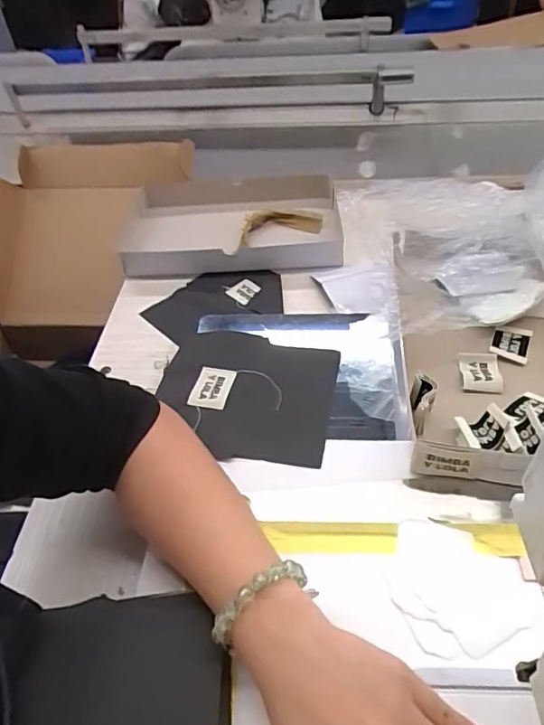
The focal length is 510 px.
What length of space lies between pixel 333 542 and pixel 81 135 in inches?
40.87

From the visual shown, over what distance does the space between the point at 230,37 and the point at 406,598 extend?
1.814 metres

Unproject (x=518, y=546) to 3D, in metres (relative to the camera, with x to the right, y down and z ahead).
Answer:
(0.173, 0.129, 0.358)

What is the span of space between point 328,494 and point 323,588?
0.245ft

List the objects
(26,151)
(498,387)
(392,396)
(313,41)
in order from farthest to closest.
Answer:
1. (313,41)
2. (26,151)
3. (392,396)
4. (498,387)

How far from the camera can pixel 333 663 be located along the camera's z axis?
269 millimetres

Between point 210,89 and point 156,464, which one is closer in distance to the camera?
point 156,464

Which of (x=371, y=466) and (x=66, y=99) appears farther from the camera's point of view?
(x=66, y=99)

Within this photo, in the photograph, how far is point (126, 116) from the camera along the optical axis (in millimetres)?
1124

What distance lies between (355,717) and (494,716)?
0.103 m

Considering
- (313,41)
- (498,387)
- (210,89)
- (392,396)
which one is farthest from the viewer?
(313,41)

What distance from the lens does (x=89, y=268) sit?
36.89 inches

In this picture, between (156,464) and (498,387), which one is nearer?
(156,464)

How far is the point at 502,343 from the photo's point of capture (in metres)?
0.511

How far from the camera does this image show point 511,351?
50.4 cm

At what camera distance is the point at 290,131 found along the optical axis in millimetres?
1116

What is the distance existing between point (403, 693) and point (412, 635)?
0.208 ft

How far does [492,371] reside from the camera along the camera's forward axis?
18.93 inches

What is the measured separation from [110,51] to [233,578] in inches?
91.23

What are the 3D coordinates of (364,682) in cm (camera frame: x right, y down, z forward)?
(4.7, 16.4, 26.2)

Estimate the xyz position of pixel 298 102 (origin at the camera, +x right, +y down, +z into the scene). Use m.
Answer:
(0.058, -0.564, 1.109)

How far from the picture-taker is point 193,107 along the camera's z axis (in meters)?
1.112

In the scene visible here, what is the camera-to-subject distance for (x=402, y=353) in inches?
18.74
